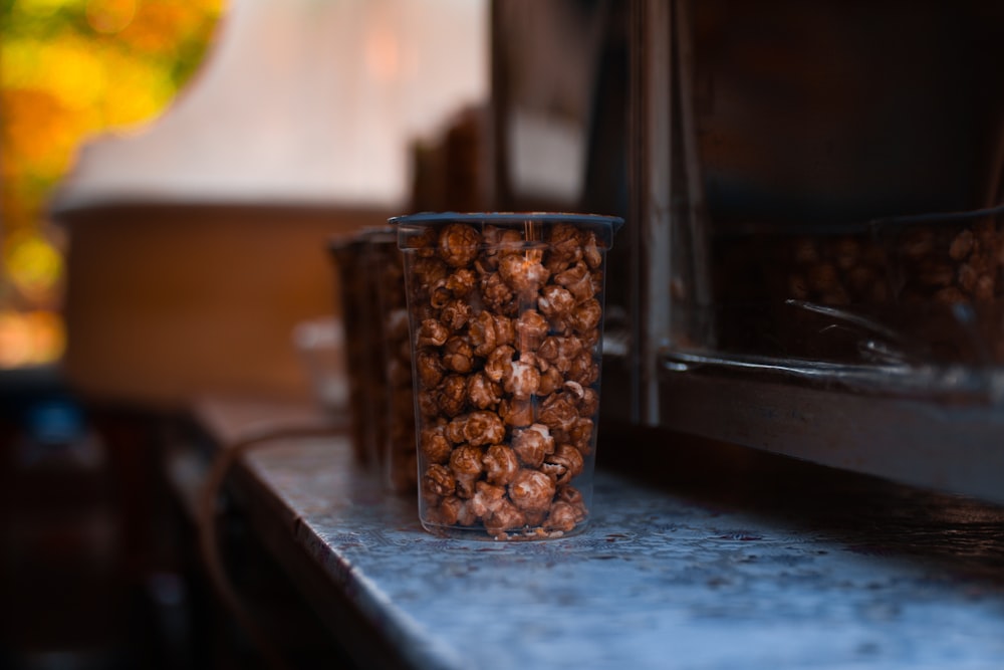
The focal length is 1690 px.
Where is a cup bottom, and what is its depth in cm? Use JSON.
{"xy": [504, 534], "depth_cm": 70.8}
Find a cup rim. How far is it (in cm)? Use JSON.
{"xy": [506, 218], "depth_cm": 69.1}
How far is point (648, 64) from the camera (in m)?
0.829
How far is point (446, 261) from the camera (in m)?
0.704
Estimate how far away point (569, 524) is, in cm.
71.4
